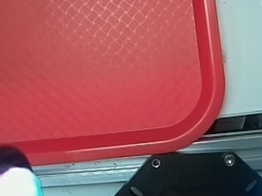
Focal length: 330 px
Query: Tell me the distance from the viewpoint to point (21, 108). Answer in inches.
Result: I'd estimate 12.5 inches.
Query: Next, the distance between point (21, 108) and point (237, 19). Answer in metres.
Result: 0.222 metres
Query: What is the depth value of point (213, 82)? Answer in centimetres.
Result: Around 29.4 centimetres.
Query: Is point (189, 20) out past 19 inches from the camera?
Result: no
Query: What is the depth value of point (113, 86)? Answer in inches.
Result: It's 12.3 inches away.
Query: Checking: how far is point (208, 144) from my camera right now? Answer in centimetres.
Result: Its depth is about 30.7 centimetres.
